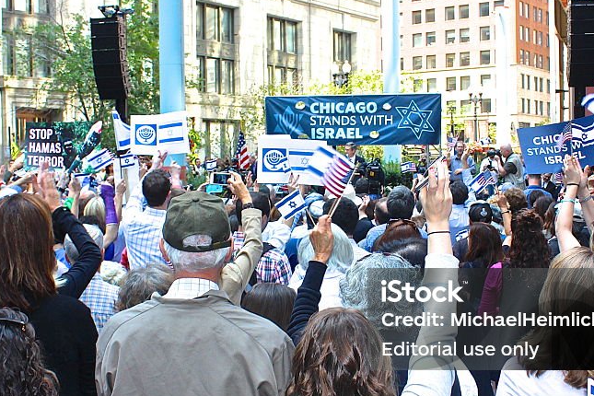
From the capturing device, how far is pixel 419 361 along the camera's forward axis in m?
2.93

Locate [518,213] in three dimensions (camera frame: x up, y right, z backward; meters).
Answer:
(-0.10, 1.49, -6.00)

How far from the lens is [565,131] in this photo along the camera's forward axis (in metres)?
10.7

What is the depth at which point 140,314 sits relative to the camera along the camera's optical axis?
3.30 meters

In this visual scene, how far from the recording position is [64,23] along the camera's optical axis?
45.7m

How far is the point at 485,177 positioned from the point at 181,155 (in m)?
5.74

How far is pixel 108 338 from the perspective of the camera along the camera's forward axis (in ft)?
11.1

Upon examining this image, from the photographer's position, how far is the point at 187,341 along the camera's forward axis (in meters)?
3.17

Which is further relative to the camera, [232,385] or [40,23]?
[40,23]

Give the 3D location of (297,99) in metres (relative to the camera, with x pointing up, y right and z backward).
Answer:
(1.42, 0.01, -12.88)

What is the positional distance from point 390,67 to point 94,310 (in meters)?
22.2

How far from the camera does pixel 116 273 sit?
590cm

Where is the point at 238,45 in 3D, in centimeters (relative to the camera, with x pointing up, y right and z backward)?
(991, -384, -5765)

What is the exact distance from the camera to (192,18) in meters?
52.9

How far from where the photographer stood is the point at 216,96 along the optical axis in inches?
2191

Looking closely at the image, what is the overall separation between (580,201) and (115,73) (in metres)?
9.67

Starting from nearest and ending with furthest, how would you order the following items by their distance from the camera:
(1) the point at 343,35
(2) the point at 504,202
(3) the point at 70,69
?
(2) the point at 504,202 < (3) the point at 70,69 < (1) the point at 343,35

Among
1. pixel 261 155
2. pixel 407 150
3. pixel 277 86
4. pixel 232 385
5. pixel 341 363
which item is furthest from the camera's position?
pixel 277 86

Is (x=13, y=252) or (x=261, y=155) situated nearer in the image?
(x=13, y=252)

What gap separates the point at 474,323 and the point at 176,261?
3.98ft

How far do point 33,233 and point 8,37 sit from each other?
41.6 meters

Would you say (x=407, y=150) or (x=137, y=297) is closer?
(x=137, y=297)

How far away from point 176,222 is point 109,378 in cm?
64
